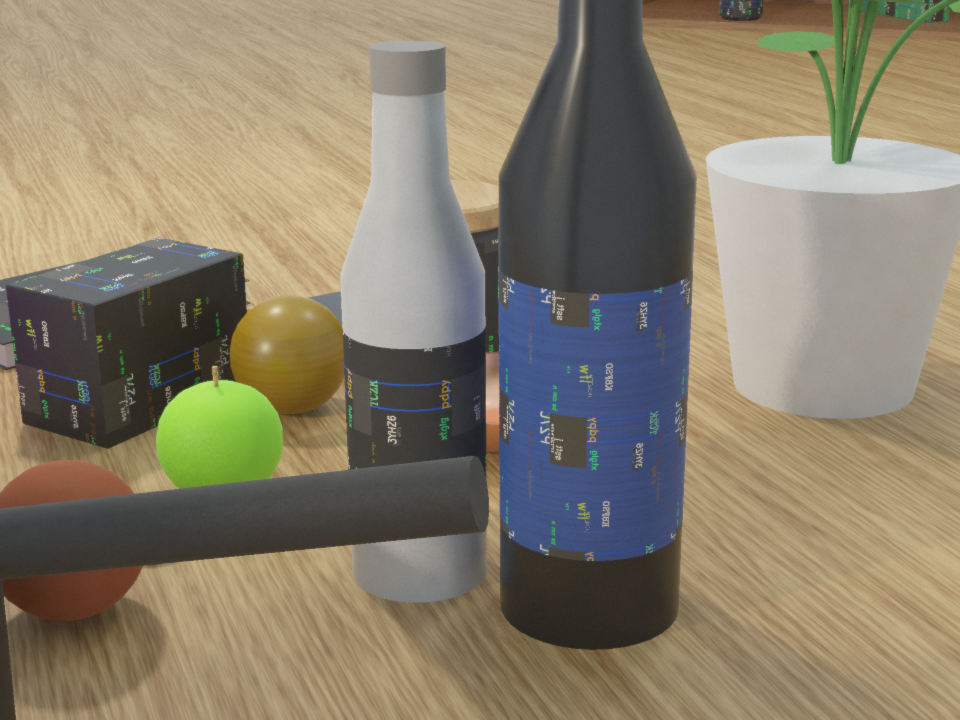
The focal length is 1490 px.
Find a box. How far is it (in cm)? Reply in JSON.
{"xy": [123, 336], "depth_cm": 79.1}
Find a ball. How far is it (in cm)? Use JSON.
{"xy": [289, 353], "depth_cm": 80.4}
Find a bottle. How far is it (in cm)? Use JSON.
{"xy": [413, 321], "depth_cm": 59.5}
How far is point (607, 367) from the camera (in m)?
0.560
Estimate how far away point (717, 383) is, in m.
0.883
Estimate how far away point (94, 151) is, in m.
1.522
